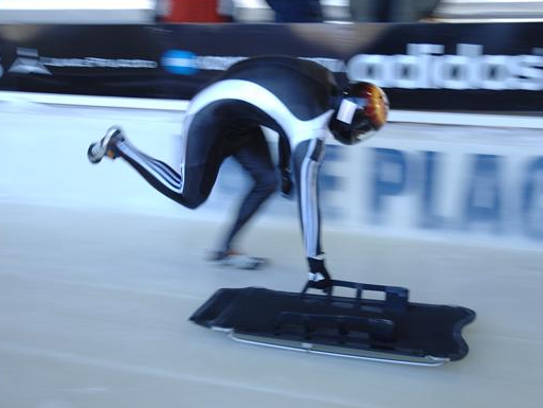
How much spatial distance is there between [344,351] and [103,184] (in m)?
2.55

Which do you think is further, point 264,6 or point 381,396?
point 264,6

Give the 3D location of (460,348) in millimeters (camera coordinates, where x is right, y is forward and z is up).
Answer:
(617, 2171, -469)

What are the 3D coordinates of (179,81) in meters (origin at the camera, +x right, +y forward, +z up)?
(-0.56, 4.07, 0.75)

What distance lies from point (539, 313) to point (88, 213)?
107 inches

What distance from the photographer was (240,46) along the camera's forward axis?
387cm

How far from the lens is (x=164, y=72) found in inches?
161

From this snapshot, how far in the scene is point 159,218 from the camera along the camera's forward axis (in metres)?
4.01

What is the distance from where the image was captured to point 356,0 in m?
3.75

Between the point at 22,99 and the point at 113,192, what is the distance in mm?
979

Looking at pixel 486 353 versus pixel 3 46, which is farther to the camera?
pixel 3 46

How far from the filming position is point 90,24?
14.0ft

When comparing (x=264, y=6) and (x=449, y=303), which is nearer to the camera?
(x=449, y=303)

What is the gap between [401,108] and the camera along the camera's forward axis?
3.59 metres

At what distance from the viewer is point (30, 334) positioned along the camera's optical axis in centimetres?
244

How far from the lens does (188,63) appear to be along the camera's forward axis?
13.2 feet

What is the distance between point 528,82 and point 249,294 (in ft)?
5.85

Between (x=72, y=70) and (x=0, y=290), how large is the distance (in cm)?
192

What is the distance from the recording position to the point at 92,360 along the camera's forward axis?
2228 mm

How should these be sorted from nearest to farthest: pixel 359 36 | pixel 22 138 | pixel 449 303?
pixel 449 303, pixel 359 36, pixel 22 138

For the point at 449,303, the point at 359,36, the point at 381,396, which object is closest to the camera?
the point at 381,396

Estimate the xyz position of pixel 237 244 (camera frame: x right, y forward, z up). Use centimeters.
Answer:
(-16, 323, -20)

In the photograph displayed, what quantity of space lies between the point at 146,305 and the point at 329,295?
76 centimetres
